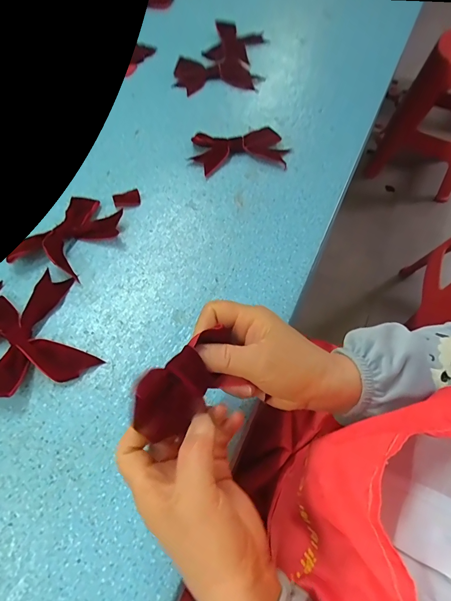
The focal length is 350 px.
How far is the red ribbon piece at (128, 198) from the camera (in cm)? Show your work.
Opposite edges: (113, 203), (140, 195)
Real size ≈ 3.6 cm
Apparent size = √((140 - 113)² + (203 - 195)²) = 28 px
Depth = focal length × real size / apparent size = 350 × 3.6 / 28 = 45.0 cm
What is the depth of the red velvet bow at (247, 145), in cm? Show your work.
Opposite edges: (189, 159), (290, 150)
Real size ≈ 14.7 cm
Apparent size = √((290 - 189)² + (159 - 150)²) = 101 px
Depth = focal length × real size / apparent size = 350 × 14.7 / 101 = 50.9 cm
